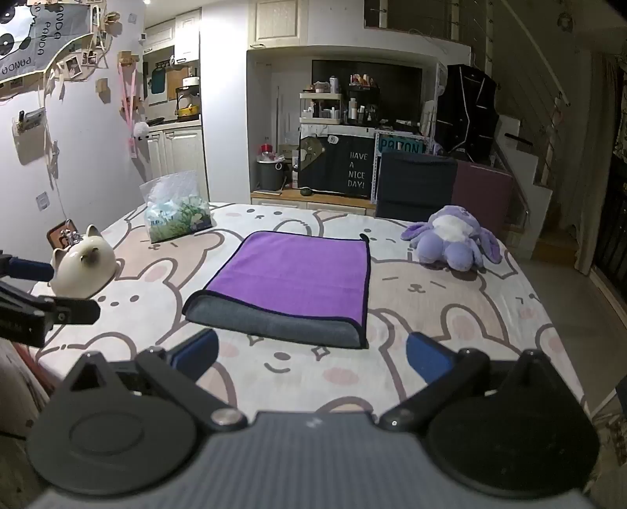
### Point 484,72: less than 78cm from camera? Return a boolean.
False

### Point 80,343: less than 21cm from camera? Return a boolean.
False

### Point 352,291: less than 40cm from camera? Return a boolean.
False

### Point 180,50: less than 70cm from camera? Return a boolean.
False

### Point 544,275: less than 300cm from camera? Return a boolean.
True

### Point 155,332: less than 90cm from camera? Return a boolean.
True

